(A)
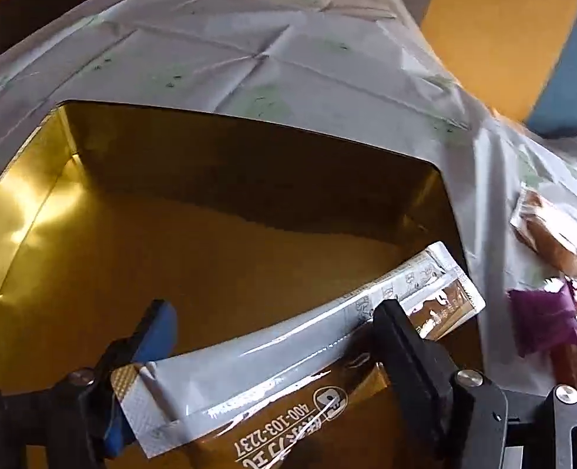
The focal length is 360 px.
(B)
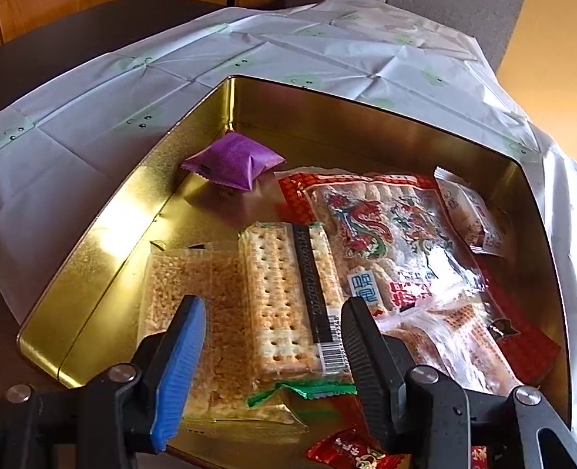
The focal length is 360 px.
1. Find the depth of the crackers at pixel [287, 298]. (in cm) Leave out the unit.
17.4
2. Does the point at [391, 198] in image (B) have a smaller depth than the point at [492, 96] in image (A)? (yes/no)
Yes
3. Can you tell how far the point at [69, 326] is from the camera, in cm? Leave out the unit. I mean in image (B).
16.8
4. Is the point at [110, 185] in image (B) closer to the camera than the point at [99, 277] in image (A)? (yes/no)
No
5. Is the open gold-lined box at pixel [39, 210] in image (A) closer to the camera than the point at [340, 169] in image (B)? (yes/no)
Yes
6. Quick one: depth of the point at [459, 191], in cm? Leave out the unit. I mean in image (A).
28.7
